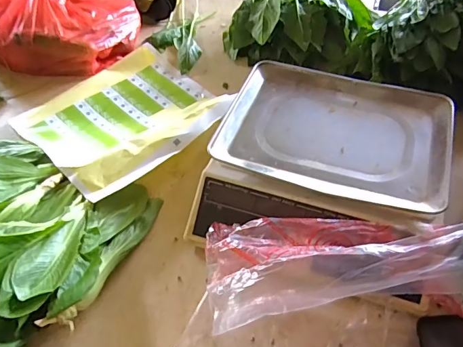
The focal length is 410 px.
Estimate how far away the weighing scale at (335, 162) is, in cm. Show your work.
Edge pixels: (206, 148), (453, 148)
Actual size ~ 38.0 cm
Size in pixels = 453 - 206 = 247 px
Depth = focal length * actual size / size in pixels = 410 * 38.0 / 247 = 63.1 cm
